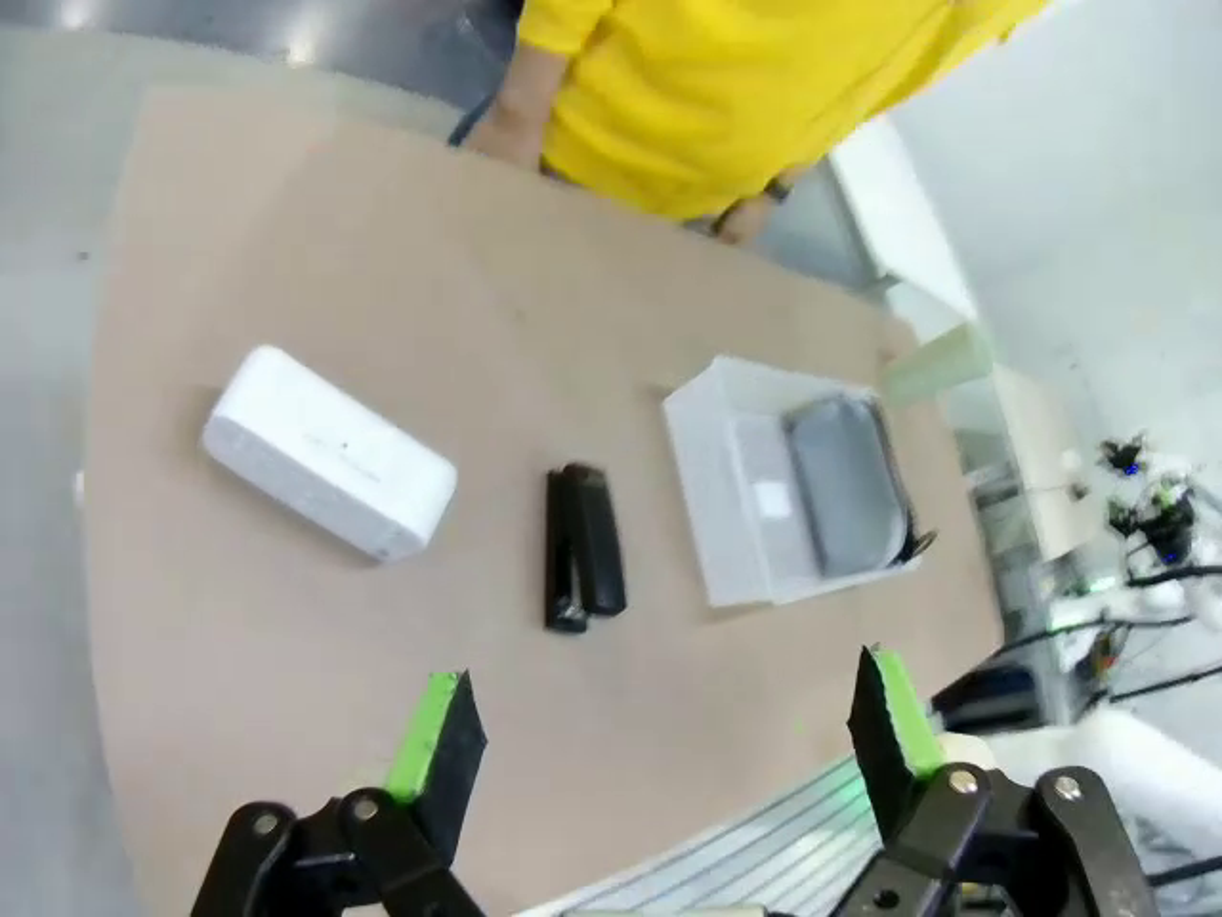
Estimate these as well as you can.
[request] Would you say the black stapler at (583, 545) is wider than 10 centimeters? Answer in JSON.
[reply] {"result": false}
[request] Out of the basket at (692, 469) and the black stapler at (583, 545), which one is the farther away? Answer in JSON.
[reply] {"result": "basket"}
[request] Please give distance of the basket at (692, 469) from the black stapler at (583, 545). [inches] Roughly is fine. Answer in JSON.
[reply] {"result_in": 7}
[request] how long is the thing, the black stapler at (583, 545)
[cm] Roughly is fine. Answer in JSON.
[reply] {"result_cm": 12}
